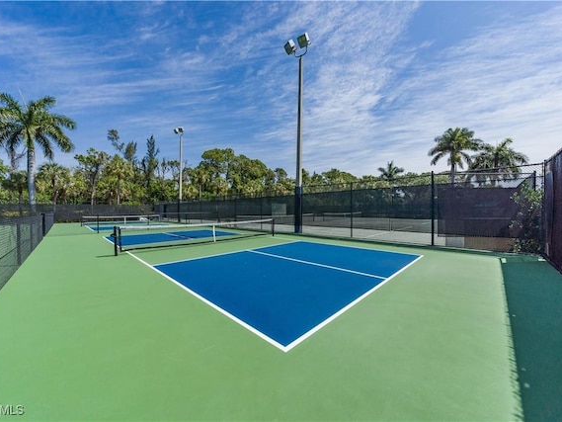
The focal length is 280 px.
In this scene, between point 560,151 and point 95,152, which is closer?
point 560,151

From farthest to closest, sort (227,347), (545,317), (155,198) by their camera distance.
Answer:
(155,198)
(545,317)
(227,347)

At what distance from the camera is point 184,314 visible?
12.8 feet

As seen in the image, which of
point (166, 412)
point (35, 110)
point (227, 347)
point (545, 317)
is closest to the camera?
point (166, 412)

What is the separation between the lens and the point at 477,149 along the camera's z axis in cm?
3385

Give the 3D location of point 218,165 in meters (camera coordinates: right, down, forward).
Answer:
(-12.43, -9.02, 54.35)

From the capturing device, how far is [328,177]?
61.4 metres

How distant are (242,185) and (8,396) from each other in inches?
2034

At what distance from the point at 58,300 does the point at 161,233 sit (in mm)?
11621

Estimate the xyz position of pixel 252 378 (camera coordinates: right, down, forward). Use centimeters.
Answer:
(-26, 150, 246)

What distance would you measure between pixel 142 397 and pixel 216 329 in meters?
1.27

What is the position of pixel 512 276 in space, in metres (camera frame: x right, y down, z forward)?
(4.93, 1.40, 6.07)

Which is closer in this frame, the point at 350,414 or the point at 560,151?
the point at 350,414

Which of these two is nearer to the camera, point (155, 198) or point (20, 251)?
point (20, 251)

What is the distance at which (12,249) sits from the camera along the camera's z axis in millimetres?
7103

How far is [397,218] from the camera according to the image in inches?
703

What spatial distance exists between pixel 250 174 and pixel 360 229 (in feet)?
140

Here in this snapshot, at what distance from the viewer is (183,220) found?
25.9 m

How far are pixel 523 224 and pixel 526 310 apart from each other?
550 centimetres

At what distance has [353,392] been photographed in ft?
7.50

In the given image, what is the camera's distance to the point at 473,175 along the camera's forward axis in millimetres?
9764

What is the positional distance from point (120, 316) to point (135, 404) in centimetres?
206

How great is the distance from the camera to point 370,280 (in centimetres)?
570
